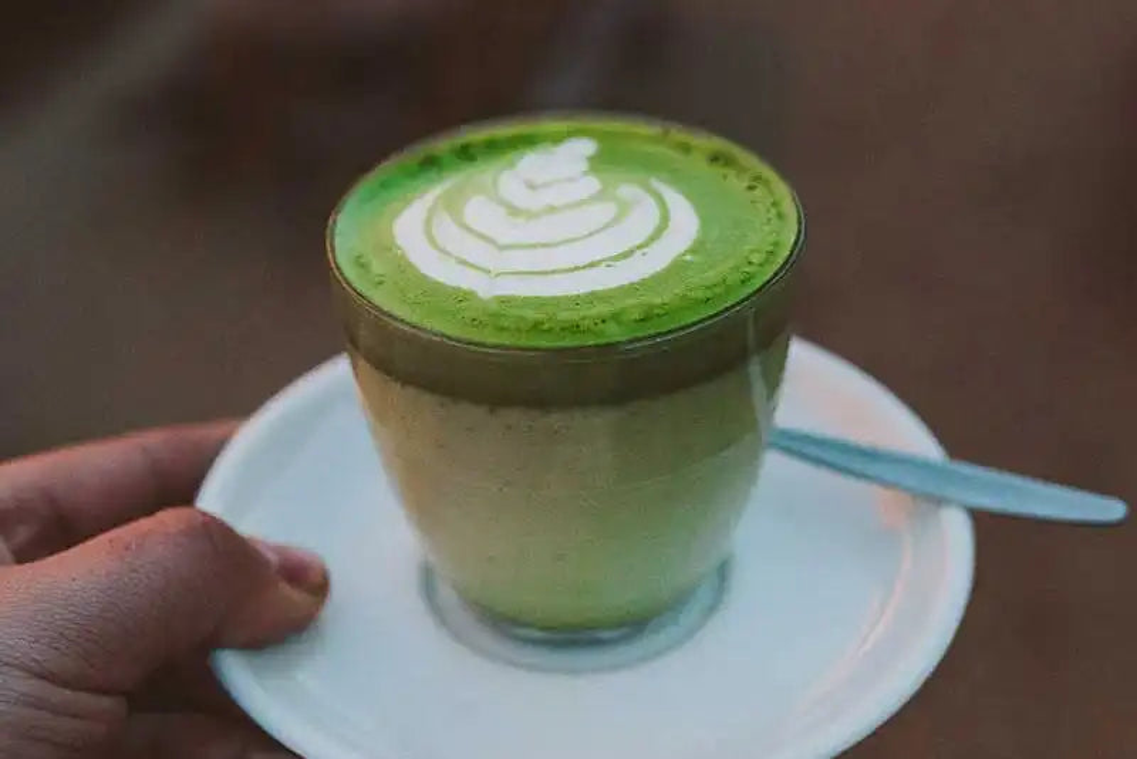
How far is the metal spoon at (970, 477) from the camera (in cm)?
33.5
